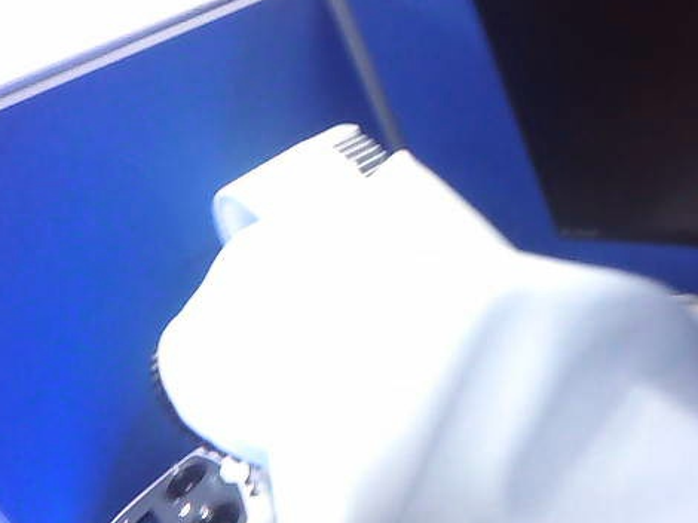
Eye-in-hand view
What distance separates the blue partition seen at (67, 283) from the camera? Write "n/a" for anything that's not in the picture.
691 mm
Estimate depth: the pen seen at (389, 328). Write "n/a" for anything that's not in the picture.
n/a
